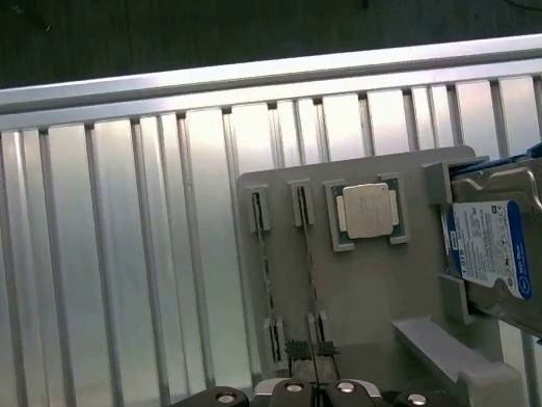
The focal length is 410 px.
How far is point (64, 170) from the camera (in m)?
0.349
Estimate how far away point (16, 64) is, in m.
1.183
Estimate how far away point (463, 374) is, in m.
0.218
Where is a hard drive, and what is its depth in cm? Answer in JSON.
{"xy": [527, 259], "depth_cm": 23.1}
